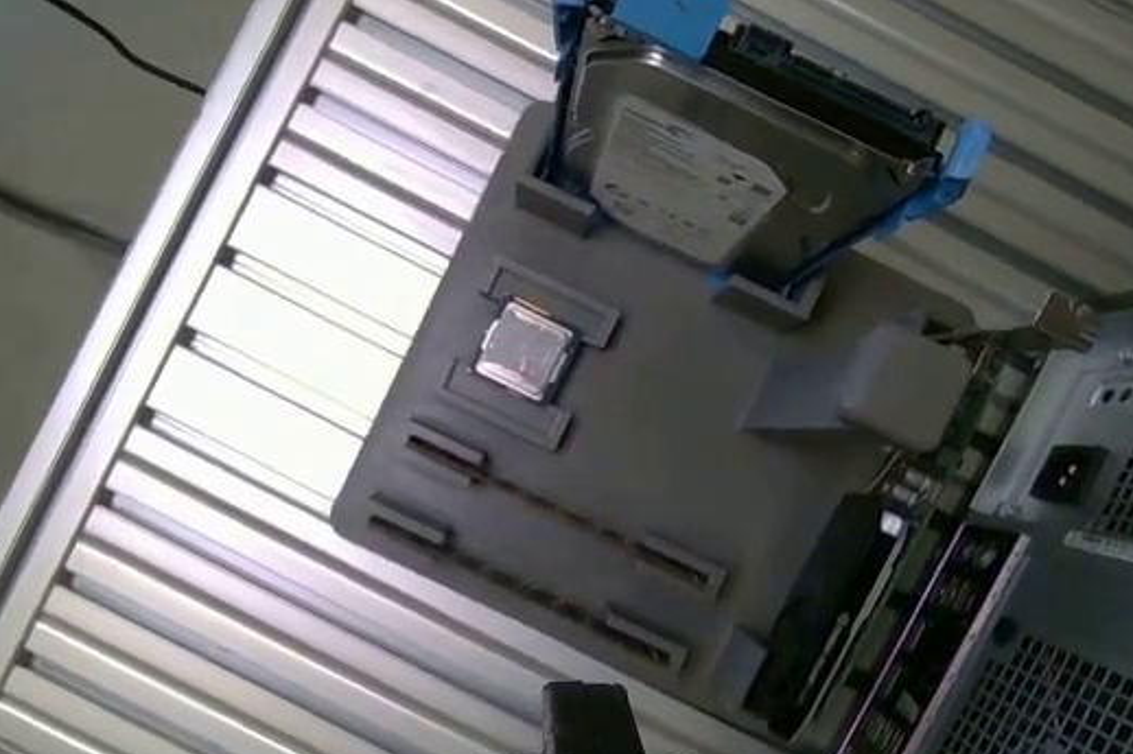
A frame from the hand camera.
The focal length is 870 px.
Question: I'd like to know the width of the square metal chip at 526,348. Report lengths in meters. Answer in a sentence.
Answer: Side to side, the width of the square metal chip at 526,348 is about 0.04 meters.

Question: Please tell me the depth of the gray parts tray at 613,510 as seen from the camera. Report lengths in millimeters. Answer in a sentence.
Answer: Along the camera's viewing axis, the gray parts tray at 613,510 is 370 millimeters out.

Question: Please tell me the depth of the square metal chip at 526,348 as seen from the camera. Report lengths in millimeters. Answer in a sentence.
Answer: In camera coordinates, the square metal chip at 526,348 has a depth of 358 millimeters.

